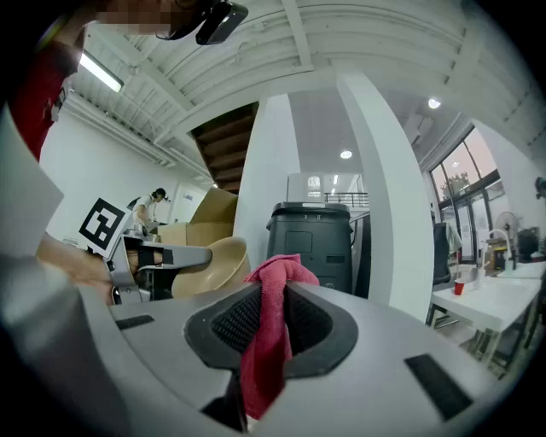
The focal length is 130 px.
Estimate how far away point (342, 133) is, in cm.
296.1
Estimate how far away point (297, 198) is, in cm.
187.1
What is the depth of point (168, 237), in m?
0.761
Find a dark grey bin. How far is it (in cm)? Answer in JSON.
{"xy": [317, 232], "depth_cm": 72.7}
